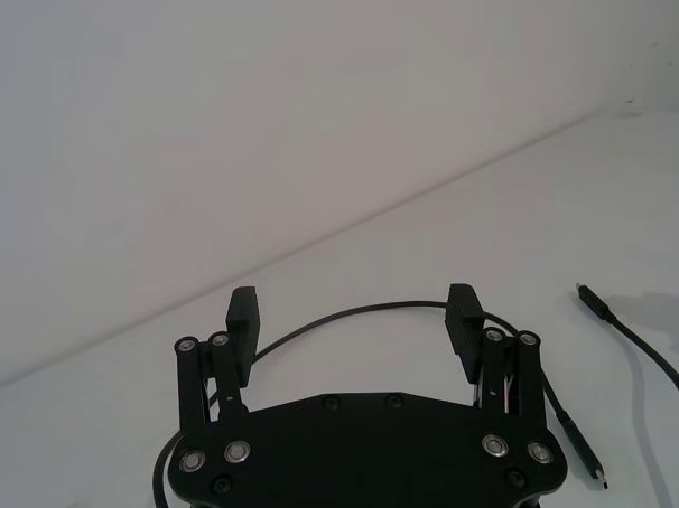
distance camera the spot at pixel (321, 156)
467 mm

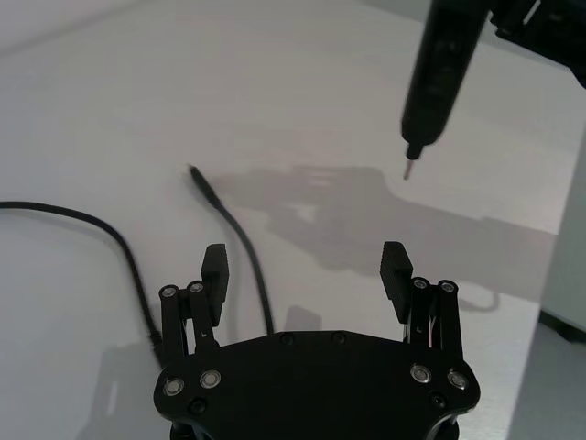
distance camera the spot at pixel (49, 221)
232 mm

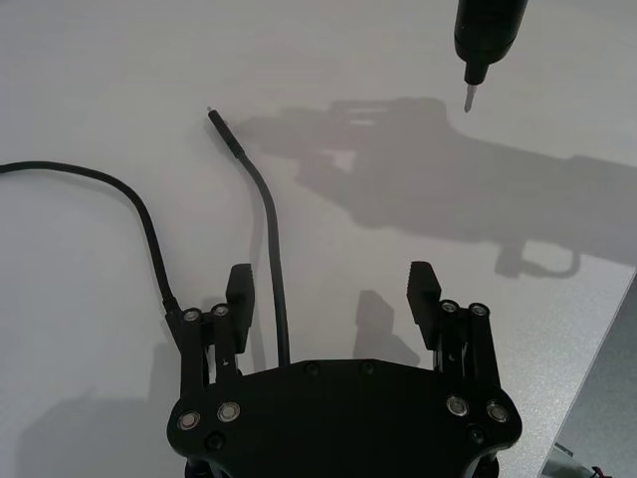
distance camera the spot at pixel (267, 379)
113 mm

